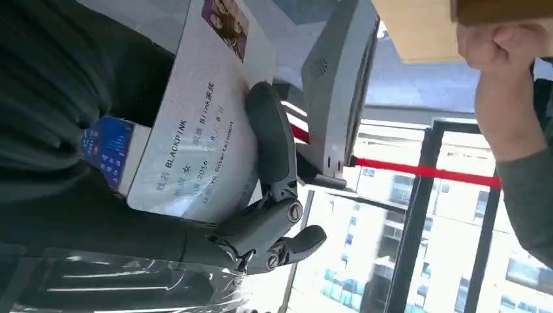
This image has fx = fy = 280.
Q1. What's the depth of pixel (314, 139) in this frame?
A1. The camera is 123.8 cm from pixel (314, 139).

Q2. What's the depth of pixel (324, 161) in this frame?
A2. The camera is 120.3 cm from pixel (324, 161).

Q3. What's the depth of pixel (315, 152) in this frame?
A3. The camera is 122.4 cm from pixel (315, 152).

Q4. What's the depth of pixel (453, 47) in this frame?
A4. The camera is 45.2 cm from pixel (453, 47).

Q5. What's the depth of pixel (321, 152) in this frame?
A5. The camera is 120.9 cm from pixel (321, 152).

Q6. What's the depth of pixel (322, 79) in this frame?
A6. The camera is 127.2 cm from pixel (322, 79).

